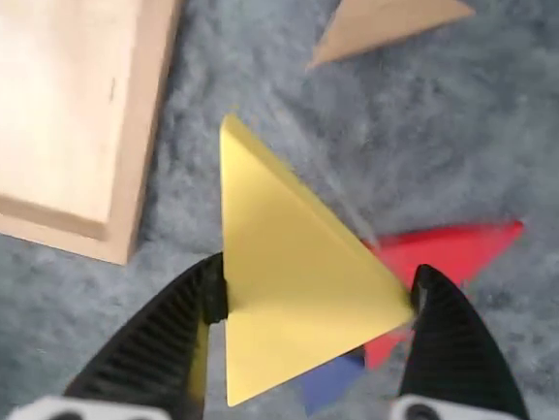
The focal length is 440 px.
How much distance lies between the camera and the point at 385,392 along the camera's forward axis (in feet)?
0.735

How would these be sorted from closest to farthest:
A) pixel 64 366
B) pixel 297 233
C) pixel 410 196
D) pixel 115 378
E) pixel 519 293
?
pixel 115 378, pixel 297 233, pixel 410 196, pixel 519 293, pixel 64 366

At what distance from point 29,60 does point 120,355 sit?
4.25 inches

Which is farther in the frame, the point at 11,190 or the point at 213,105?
the point at 11,190

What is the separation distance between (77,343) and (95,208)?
0.084 meters

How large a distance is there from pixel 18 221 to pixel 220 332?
0.097 meters

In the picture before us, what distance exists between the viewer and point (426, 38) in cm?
13.3

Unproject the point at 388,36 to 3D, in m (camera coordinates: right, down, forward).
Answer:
(0.033, -0.052, 0.128)

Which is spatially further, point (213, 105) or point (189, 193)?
point (189, 193)

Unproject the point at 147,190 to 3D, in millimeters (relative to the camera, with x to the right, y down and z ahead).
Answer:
(-51, -7, 169)

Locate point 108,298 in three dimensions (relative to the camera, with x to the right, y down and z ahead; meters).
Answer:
(-0.077, 0.040, 0.201)

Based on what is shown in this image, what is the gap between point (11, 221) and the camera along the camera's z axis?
0.557 ft

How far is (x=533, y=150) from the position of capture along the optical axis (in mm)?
151

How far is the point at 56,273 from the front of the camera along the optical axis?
0.195m

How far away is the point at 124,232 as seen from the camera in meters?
0.169

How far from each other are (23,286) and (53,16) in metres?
0.123

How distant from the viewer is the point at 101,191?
16.9 cm

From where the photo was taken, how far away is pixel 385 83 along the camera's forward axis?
142 millimetres

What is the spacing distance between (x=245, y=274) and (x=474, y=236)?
98 millimetres

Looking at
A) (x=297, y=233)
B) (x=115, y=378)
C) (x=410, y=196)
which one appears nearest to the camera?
(x=115, y=378)

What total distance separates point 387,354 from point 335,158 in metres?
0.105

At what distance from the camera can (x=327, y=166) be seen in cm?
15.9

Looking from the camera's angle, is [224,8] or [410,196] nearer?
[224,8]
